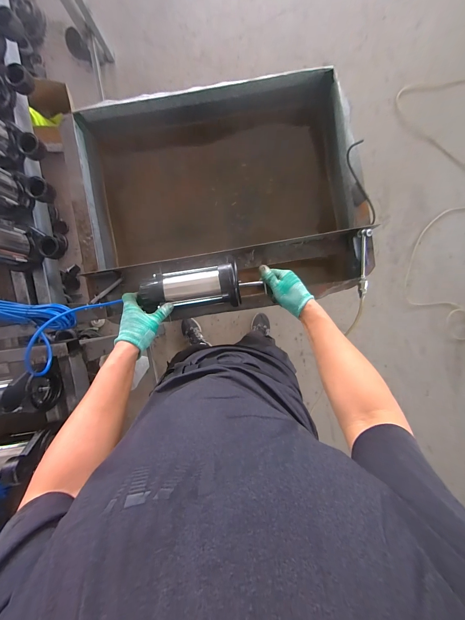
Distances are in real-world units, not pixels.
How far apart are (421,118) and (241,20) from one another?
1133 millimetres

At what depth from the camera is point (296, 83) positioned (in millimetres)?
617

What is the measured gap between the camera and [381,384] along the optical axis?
0.384 m

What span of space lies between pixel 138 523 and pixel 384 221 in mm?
1658

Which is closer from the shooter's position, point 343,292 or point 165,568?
point 165,568

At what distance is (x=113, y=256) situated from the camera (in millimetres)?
703

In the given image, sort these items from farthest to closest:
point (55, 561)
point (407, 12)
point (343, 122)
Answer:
point (407, 12) → point (343, 122) → point (55, 561)

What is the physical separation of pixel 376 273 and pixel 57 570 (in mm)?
1562

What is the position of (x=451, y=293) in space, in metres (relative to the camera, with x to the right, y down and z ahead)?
(1.262, -0.093, 1.336)

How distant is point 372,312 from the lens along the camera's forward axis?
1.367m

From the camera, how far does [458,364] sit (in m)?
1.360

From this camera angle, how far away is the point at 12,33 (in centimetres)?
57.9

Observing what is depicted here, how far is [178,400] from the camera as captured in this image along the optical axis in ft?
1.154

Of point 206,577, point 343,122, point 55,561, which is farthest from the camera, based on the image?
point 343,122

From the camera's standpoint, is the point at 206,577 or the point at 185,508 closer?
the point at 206,577

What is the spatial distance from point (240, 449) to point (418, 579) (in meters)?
0.152

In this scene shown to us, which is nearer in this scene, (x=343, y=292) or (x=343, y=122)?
(x=343, y=122)

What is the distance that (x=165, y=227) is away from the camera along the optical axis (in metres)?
0.797

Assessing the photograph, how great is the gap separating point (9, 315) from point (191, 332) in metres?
0.829

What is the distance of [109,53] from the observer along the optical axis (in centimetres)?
125.3

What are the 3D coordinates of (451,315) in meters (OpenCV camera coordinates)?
(1.262, 0.030, 1.340)

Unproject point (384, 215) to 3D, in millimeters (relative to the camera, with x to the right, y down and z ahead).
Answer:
(887, -551, 1351)

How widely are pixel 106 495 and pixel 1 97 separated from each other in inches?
35.73
